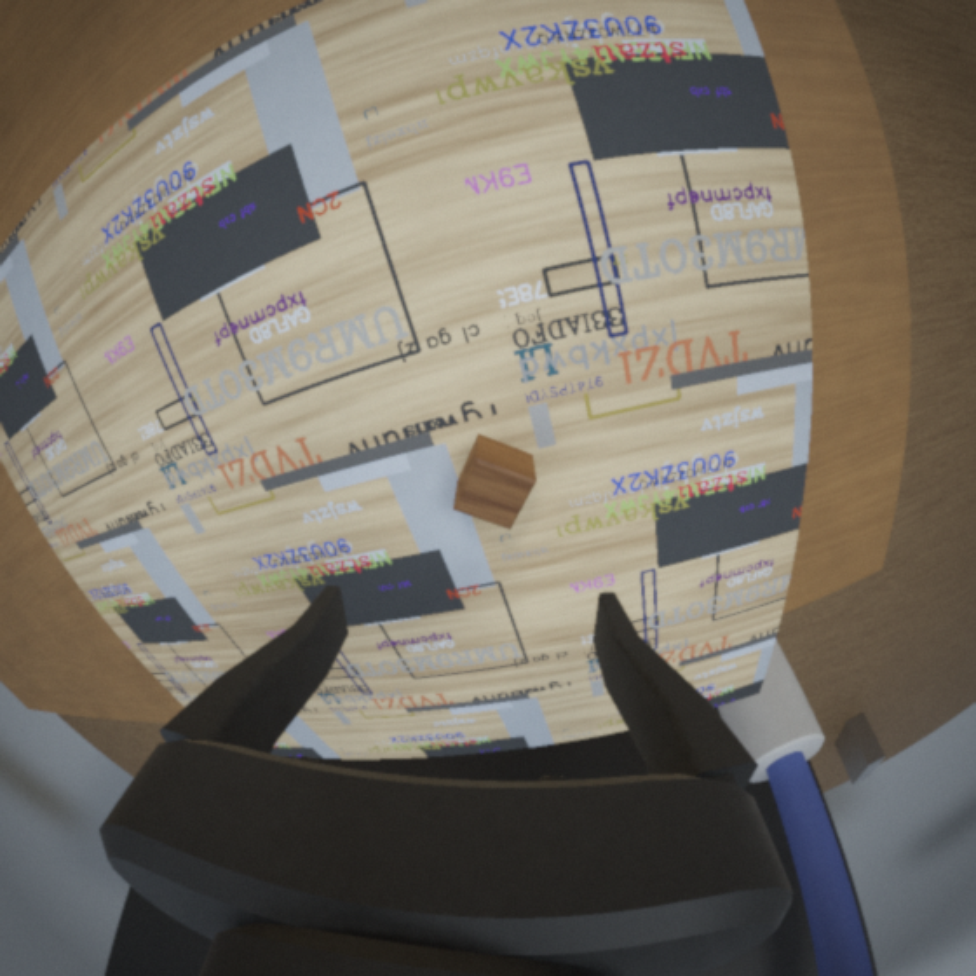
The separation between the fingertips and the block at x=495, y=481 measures 5.3 centimetres.
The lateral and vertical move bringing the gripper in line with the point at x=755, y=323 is 10.8 centimetres right and 8.9 centimetres up.
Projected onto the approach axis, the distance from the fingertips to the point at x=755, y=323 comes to 5.7 centimetres.
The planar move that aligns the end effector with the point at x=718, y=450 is 10.2 centimetres right and 3.4 centimetres up.
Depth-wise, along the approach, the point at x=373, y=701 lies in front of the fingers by 10.5 centimetres.
